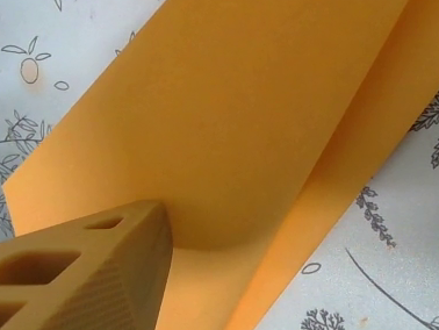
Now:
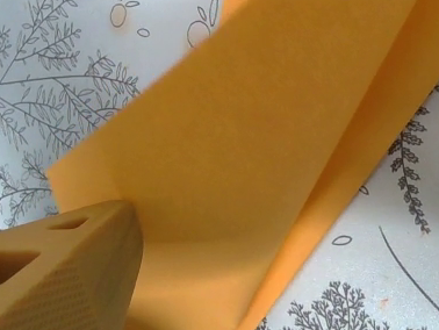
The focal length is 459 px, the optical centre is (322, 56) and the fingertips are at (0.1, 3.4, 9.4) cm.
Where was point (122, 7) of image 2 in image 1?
[32, 61]
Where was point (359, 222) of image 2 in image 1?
[325, 248]
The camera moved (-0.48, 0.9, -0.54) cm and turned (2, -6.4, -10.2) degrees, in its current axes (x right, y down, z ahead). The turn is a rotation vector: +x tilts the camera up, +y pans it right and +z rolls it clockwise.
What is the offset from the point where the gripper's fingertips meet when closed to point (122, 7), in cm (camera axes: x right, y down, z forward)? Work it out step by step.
Match in image 1: (32, 61)
Lens distortion: small
Corrected for the turn = (32, 61) rotated by (-2, 6.4, 10.2) degrees = (101, 32)
Disparity in y = 32 - 7 = 25 px
Pixels from centre = 32 - 56 = -24 px
Depth = (focal length × move down - pixels from centre × move ahead) / disparity = (459 × 0.9 - (-24) × (-0.54)) / 25 = (413.1 - 12.96) / 25 = 400.14 / 25 = 16.0 cm
Right of the camera = (x - centre x) × depth / focal length = (122 - 322) × 16.0 / 459 = -7.0 cm
Down from the camera = (y - centre y) × depth / focal length = (7 - 56) × 16.0 / 459 = -1.7 cm
Offset = (right, down, depth) - fingertips = (-7.0, -1.7, 16.0) - (0.1, 3.4, 9.4) = (-7.1, -5.1, 6.6) cm
Would closing now pinch that exact spot? no
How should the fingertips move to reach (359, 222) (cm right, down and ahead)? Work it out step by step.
Match in image 1: (325, 248)
Lens distortion: small
Corrected for the turn = (325, 248) rotated by (-2, 6.4, 10.2) degrees = (340, 270)
Disparity in y = 270 - 222 = 48 px
Pixels from centre = 270 - 56 = 214 px
Depth = (focal length × move down - pixels from centre × move ahead) / disparity = (459 × 0.9 - 214 × (-0.54)) / 48 = (413.1 - (-115.56)) / 48 = 528.66 / 48 = 11.0 cm
Right of the camera = (x - centre x) × depth / focal length = (359 - 322) × 11.0 / 459 = 0.9 cm
Down from the camera = (y - centre y) × depth / focal length = (222 - 56) × 11.0 / 459 = 4.0 cm
Offset = (right, down, depth) - fingertips = (0.9, 4.0, 11.0) - (0.1, 3.4, 9.4) = (0.8, 0.6, 1.6) cm
Would closing now pinch that exact spot? maybe
